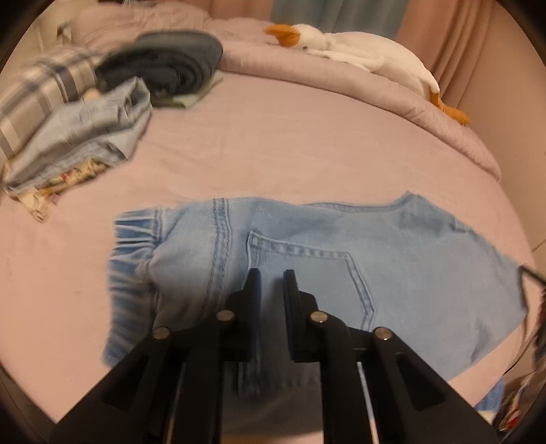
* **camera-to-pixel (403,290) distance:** 0.145 metres
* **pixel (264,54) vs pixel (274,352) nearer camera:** Pixel (274,352)
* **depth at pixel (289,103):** 0.324 metres
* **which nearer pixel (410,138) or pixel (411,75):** Pixel (410,138)
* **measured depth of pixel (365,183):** 0.226 metres
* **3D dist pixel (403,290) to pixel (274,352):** 0.119 metres
